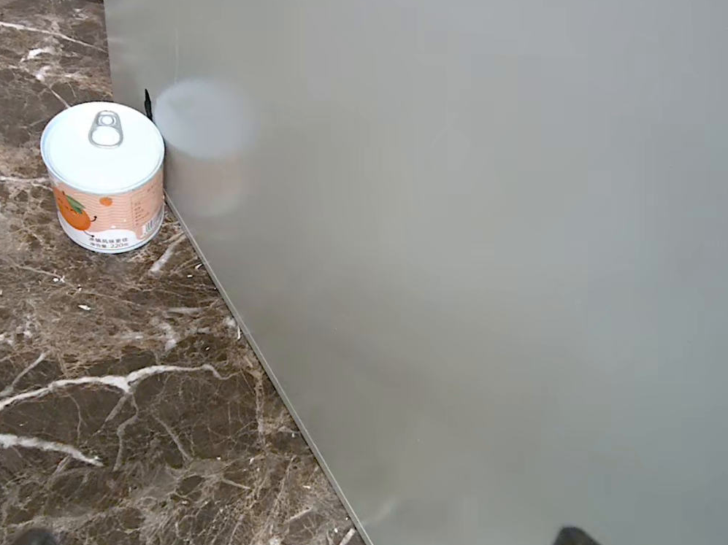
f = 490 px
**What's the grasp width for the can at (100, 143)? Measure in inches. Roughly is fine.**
About 3 inches across.

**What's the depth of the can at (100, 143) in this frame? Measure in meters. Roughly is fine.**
0.32 meters.

